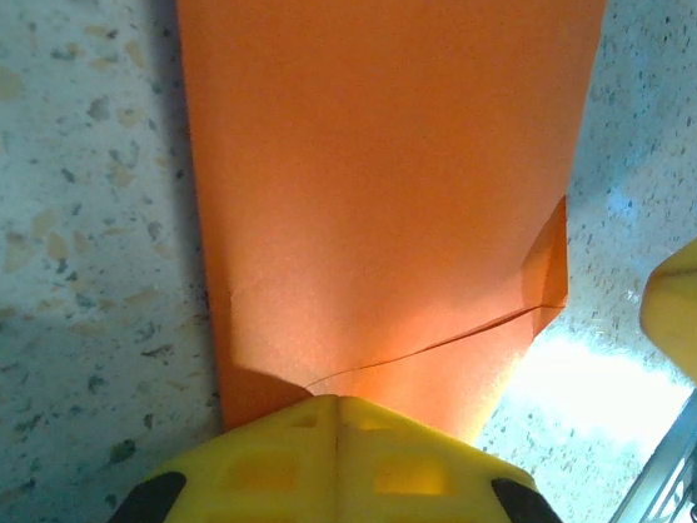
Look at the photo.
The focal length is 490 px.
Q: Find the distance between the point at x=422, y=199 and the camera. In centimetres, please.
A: About 9.7 centimetres
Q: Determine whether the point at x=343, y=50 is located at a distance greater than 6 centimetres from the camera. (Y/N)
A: Y
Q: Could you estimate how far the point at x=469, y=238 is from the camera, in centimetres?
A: About 11.0 centimetres
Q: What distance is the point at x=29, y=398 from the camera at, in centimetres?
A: About 6.1 centimetres
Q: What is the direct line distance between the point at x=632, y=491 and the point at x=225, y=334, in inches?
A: About 9.5 inches
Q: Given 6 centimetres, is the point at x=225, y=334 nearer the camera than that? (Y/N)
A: N
